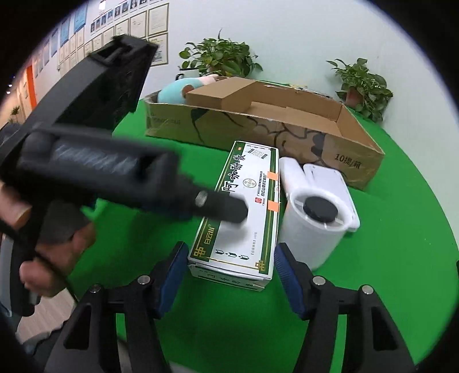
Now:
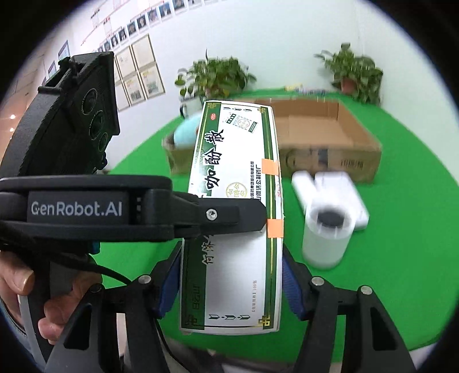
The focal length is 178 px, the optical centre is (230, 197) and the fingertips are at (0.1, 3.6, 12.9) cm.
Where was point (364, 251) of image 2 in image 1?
[350, 256]
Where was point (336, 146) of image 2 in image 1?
[336, 136]
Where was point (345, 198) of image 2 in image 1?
[337, 194]
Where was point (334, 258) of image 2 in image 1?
[319, 257]
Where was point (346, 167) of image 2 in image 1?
[341, 164]
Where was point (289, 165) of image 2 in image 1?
[278, 145]
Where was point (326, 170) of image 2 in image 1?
[317, 162]
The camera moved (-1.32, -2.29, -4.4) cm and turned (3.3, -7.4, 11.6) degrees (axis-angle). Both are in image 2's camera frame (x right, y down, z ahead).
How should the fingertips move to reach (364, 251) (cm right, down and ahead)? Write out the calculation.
In image 1: (350, 256)
Lens distortion: too large to triangulate
Estimated depth ≈ 18.0 cm
Right of the camera ≈ 17.8 cm
Down from the camera ≈ 7.2 cm
Offset = (right, down, depth) − fingertips = (17.8, 7.2, 18.0) − (0.1, 3.6, 12.9) = (17.7, 3.6, 5.1) cm
Between the fingers? no
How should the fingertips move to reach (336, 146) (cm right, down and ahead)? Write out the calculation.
In image 1: (336, 136)
Lens distortion: too large to triangulate
Estimated depth ≈ 23.2 cm
Right of the camera ≈ 16.4 cm
Down from the camera ≈ -7.9 cm
Offset = (right, down, depth) − fingertips = (16.4, -7.9, 23.2) − (0.1, 3.6, 12.9) = (16.3, -11.5, 10.3) cm
Between the fingers? no
